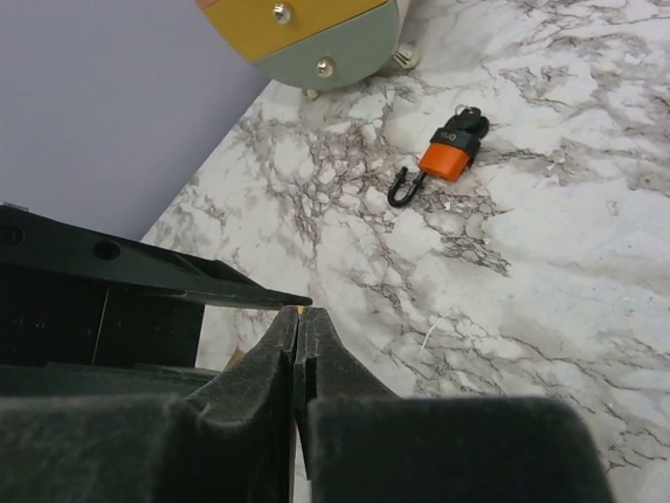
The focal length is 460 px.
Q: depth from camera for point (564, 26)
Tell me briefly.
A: About 42.7cm from the camera.
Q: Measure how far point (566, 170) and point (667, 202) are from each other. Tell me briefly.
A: Straight line: 7.3cm.
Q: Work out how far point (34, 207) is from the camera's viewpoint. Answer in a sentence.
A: It's about 69.5cm away.
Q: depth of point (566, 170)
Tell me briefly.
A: Somewhere near 35.5cm.
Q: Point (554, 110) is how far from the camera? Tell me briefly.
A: Looks like 38.8cm.
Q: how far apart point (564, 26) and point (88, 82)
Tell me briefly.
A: Best guess: 61.4cm.
